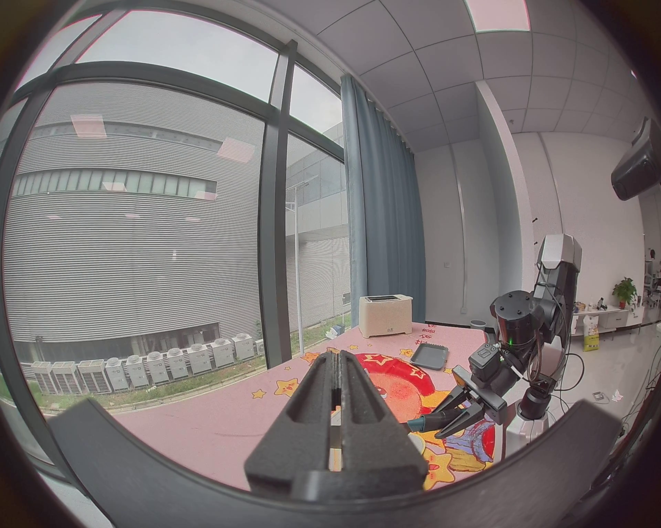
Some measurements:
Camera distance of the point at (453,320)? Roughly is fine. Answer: Approx. 246 centimeters
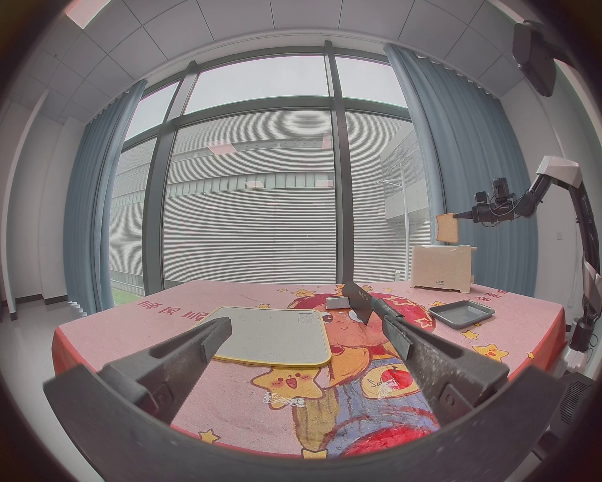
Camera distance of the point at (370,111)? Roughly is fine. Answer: Approx. 107 centimeters
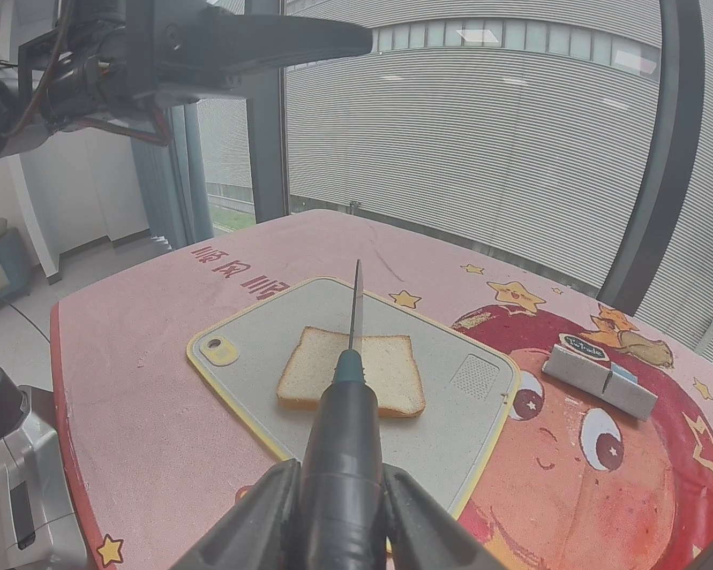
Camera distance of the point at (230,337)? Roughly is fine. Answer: Approx. 24 centimeters
